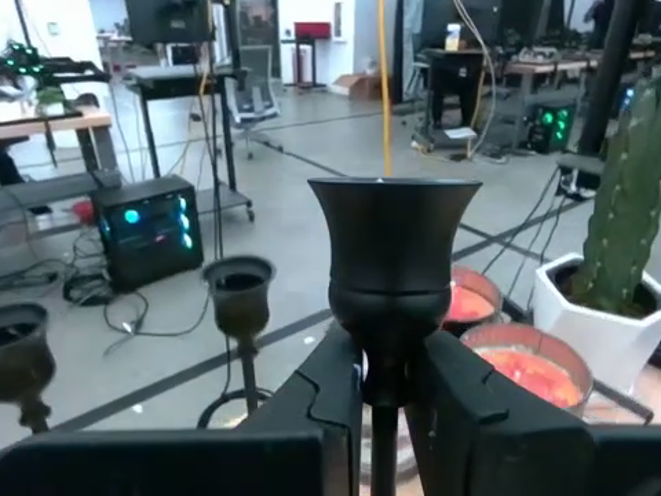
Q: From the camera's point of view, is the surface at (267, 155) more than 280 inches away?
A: No.
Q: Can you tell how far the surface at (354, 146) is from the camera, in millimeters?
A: 4804 millimeters.
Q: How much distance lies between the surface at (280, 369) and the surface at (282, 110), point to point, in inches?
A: 192.7 inches.
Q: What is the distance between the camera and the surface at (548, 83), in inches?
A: 181.0 inches.
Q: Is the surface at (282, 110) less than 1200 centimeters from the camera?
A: Yes.
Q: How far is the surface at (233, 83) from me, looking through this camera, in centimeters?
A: 334.9 centimeters.
